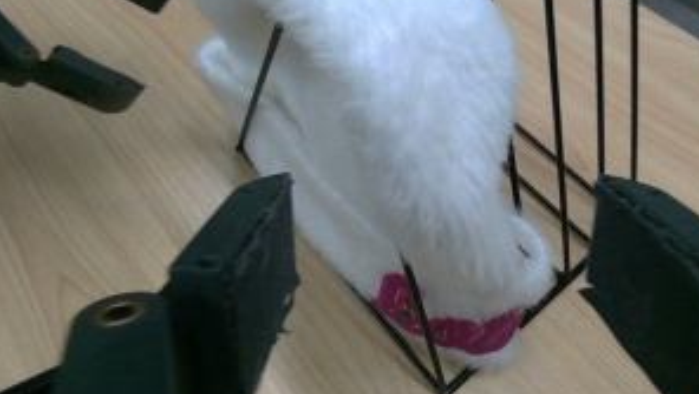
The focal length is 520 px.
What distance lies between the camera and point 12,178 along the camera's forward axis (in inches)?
12.71

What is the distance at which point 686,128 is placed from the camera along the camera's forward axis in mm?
340

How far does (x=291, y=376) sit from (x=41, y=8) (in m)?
0.345

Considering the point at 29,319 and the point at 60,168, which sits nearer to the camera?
the point at 29,319

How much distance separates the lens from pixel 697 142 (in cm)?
33.3

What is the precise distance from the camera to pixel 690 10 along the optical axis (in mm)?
1333

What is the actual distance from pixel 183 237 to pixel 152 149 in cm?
6.9

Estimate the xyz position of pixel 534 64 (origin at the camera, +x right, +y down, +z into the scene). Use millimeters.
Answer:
(141, -100, 374)

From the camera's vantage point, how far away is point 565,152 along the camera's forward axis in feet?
1.082

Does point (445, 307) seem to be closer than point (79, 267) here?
Yes

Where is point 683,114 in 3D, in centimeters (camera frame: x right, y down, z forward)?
(24.2, -6.0, 34.7)

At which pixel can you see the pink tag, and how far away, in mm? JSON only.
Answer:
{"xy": [447, 326], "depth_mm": 227}

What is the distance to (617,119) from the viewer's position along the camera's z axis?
345 mm

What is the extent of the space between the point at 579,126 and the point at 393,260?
197 mm

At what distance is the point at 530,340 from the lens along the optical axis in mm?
262

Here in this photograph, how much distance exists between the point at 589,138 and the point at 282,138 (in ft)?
0.692

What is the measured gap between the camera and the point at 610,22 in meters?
0.404

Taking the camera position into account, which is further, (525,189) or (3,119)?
(3,119)
